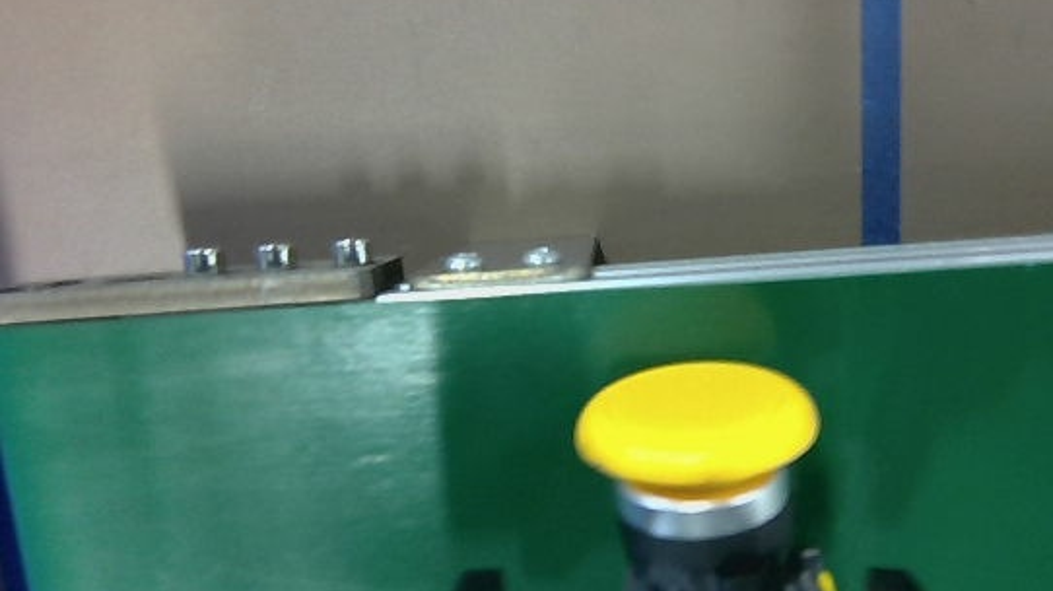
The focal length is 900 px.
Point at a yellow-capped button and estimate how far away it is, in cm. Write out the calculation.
Position in the image: (692, 428)
Edges: (577, 429), (818, 429)
Size in pixels = 818 - 577 = 241 px
Physical size ≈ 4.1 cm
Distance from the camera = focal length * physical size / size in pixels = 900 * 4.1 / 241 = 15.3 cm
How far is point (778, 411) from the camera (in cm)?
15.2
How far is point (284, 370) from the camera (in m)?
0.170
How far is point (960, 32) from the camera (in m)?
0.226
